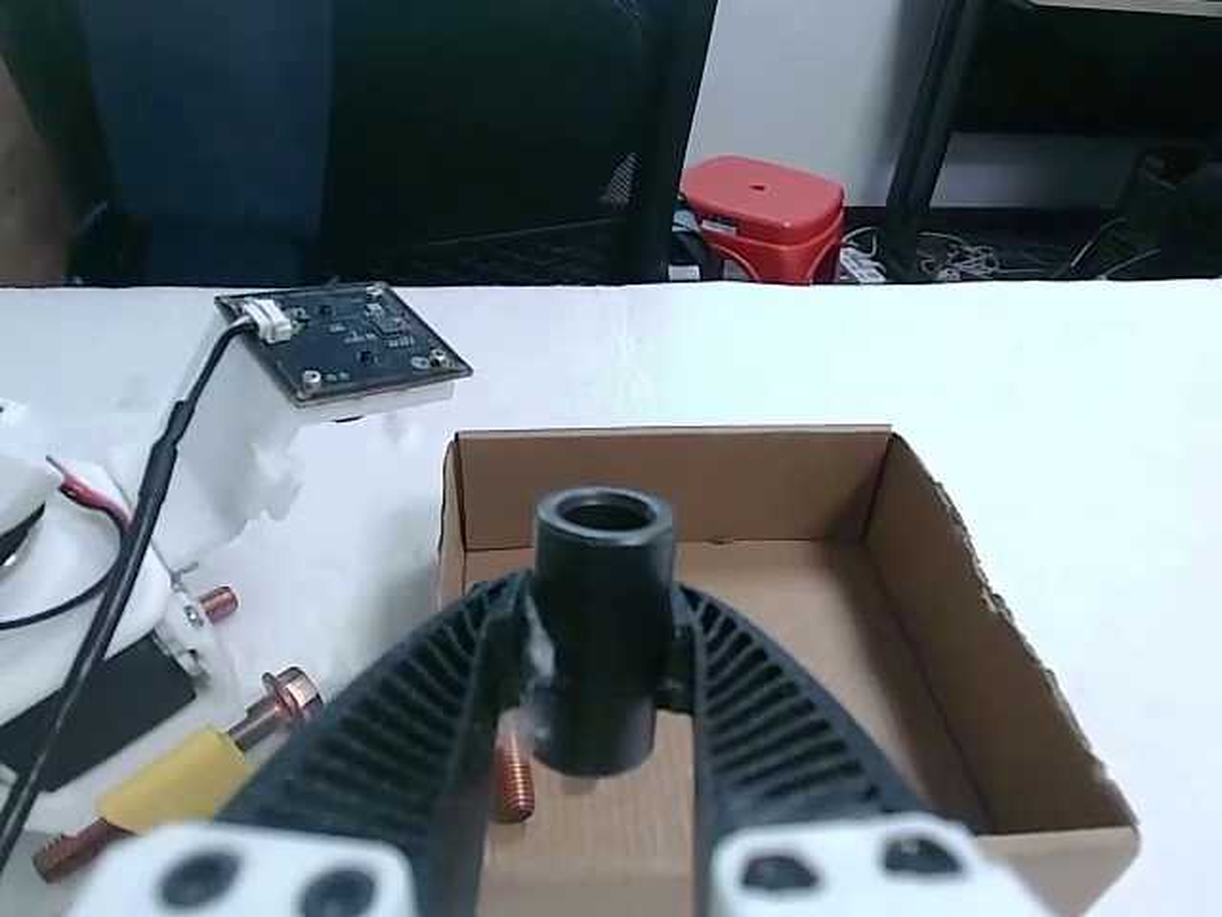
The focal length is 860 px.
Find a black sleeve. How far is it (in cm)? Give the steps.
Position in the image: (604, 572)
Edges: (528, 628), (673, 637)
Size in the image = √((673 − 528)² + (637 − 628)²) = 145 px
Actual size ≈ 2.0 cm
Depth = focal length × actual size ÷ size in the image = 860 × 2.0 ÷ 145 = 11.9 cm
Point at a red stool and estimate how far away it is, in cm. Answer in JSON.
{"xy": [758, 214], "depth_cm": 122.2}
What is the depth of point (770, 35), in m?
1.518
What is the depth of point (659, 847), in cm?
22.1
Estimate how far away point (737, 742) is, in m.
0.095
